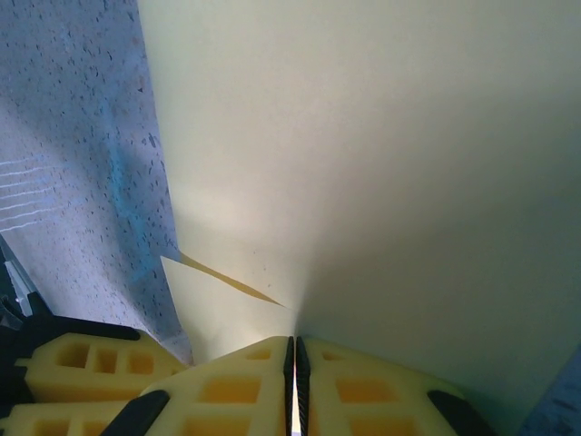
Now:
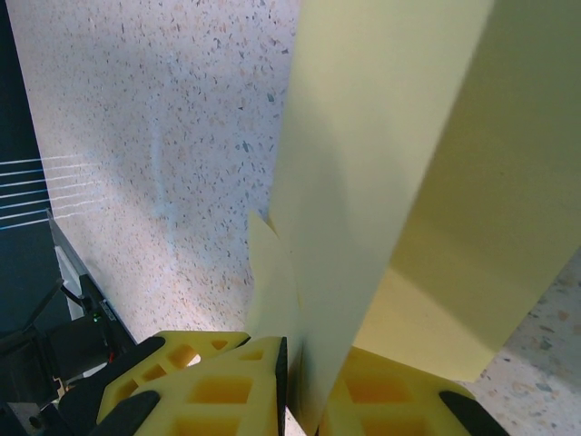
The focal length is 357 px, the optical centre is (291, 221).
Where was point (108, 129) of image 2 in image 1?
[24, 129]
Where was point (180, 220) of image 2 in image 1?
[104, 233]
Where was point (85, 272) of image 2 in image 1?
[34, 289]
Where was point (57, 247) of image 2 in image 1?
[7, 262]
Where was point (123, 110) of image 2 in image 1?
[32, 104]
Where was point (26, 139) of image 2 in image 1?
out of view
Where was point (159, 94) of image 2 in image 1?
[61, 81]
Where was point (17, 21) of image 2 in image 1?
out of view
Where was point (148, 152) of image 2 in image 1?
[63, 153]
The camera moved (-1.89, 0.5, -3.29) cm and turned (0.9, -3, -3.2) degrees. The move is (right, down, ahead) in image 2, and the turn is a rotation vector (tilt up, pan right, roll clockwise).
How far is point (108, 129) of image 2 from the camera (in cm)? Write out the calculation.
Match in image 1: (24, 129)
Lens distortion: small
Without the rotation = (24, 129) rotated by (-0.9, 3, 3.2) degrees = (58, 125)
Shift in x = 58 - 108 = -50 px
Pixels from centre = 58 - 291 = -233 px
Depth = (focal length * move right - pixels from centre * move ahead) / shift = (357 * (-1.89) - (-233) * (-3.29)) / (-50) = (-674.73 - 766.57) / (-50) = -1441.3 / (-50) = 28.8 cm
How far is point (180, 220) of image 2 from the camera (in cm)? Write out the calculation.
Match in image 1: (104, 233)
Lens distortion: small
Without the rotation = (104, 233) rotated by (-0.9, 3, 3.2) degrees = (127, 229)
Shift in x = 127 - 180 = -53 px
Pixels from centre = 127 - 291 = -164 px
Depth = (focal length * move right - pixels from centre * move ahead) / shift = (357 * (-1.89) - (-164) * (-3.29)) / (-53) = (-674.73 - 539.56) / (-53) = -1214.29 / (-53) = 22.9 cm
